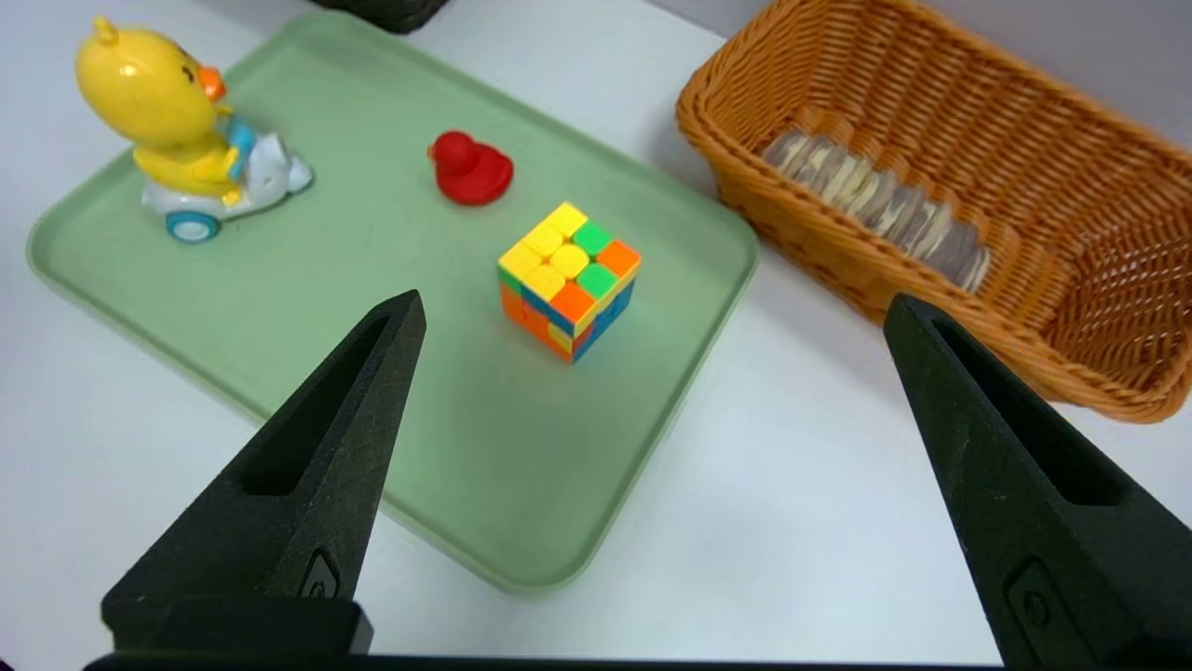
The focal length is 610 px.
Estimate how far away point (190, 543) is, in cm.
6.5
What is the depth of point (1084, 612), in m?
0.07
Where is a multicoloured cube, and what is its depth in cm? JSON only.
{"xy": [569, 267], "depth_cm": 31.7}
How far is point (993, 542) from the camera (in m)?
0.08
